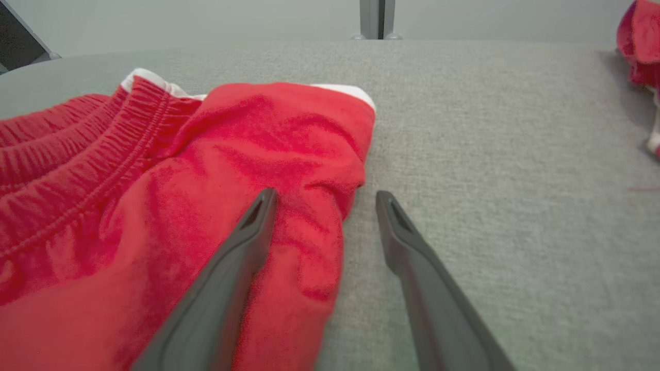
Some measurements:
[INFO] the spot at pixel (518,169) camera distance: 12.1 centimetres
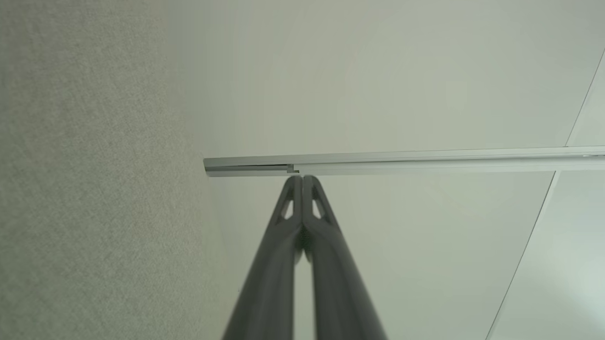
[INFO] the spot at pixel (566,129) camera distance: 64.5 centimetres
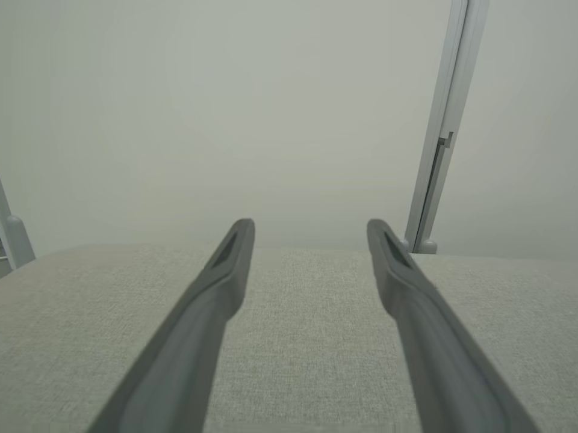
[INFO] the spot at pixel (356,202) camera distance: 67.8 centimetres
